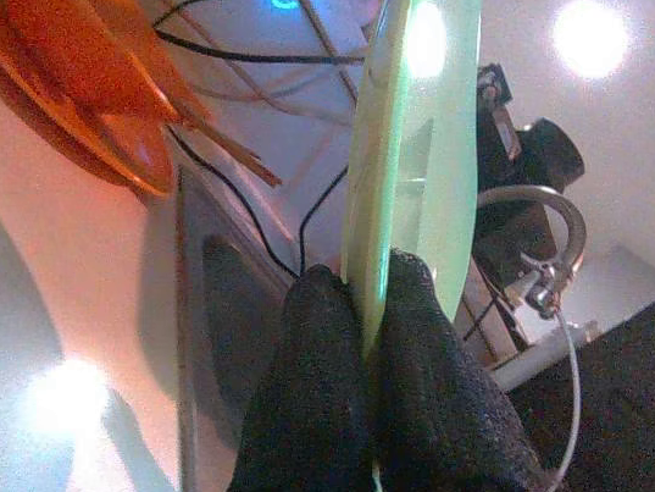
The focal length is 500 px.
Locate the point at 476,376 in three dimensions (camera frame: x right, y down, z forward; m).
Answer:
(0.020, 0.018, 0.066)

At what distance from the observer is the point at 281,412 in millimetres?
62

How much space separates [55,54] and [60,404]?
0.195 metres

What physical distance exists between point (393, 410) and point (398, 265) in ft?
0.083

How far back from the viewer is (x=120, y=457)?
0.575 feet

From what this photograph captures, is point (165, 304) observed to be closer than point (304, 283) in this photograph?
No

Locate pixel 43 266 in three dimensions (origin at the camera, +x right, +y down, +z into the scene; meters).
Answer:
(-0.115, 0.009, 0.195)

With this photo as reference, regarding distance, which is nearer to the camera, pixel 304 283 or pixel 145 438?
pixel 304 283

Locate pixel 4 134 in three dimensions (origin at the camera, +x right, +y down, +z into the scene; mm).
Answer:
(-146, -50, 219)

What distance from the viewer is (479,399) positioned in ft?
0.207

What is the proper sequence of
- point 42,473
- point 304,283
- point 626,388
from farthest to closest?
point 626,388
point 42,473
point 304,283

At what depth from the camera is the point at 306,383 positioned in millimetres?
64

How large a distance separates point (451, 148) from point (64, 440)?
0.572 ft

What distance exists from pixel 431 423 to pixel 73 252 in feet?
0.679

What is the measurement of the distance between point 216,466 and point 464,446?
0.202 metres

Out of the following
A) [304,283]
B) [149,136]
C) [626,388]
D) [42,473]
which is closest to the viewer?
[304,283]

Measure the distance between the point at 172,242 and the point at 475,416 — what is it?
31.1 centimetres

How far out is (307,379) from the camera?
64 mm

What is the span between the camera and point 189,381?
10.04 inches

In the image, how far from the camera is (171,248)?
337mm

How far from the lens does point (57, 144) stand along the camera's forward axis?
0.260 m

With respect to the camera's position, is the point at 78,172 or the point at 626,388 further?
the point at 626,388

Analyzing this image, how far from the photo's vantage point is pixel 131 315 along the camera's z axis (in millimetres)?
240
